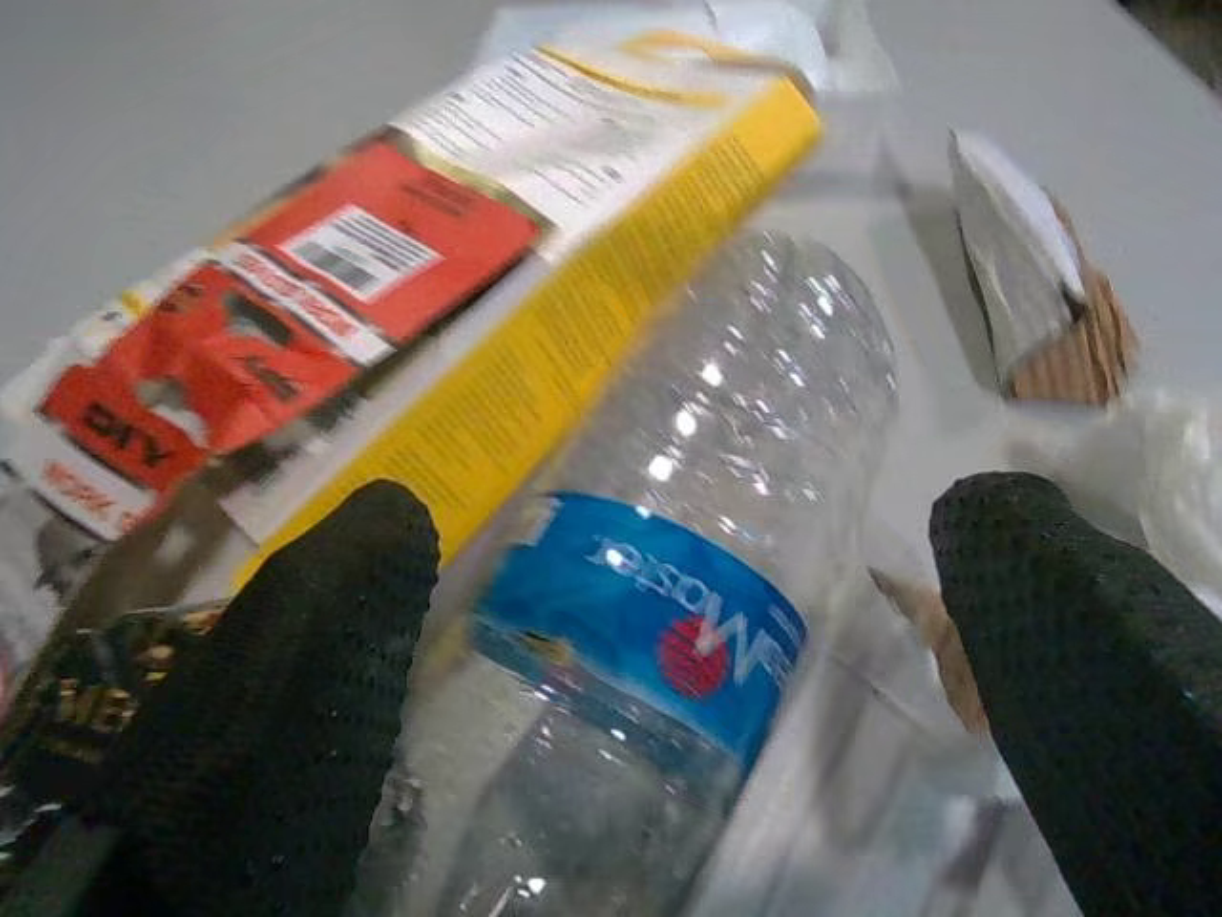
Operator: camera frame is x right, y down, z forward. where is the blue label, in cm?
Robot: (0.5, 1.9, 10.1)
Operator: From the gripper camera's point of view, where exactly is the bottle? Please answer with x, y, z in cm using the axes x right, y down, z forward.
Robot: (-0.4, 3.6, 9.7)
